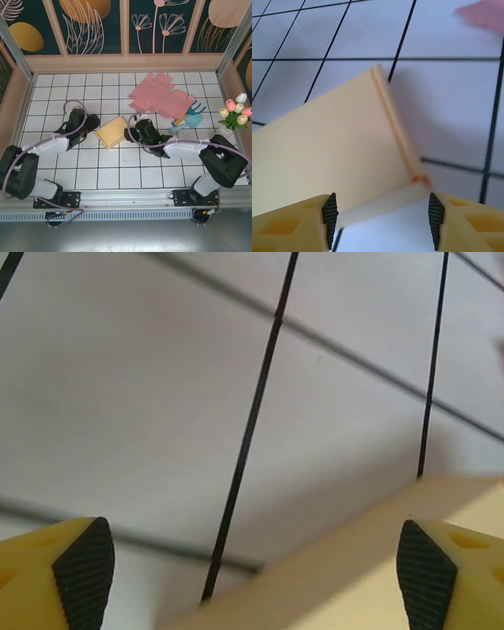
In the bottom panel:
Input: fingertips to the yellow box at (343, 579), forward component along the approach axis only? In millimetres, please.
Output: Roughly 35 mm.
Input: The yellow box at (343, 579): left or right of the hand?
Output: I'm going with right.
